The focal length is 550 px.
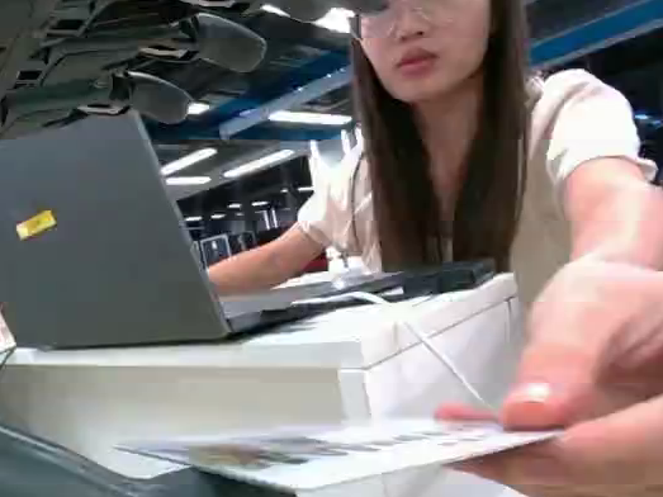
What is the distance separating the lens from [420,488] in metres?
0.330

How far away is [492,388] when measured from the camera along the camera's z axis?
0.412 meters

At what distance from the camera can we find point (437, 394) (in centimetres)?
35.9

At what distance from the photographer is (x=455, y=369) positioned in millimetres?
376
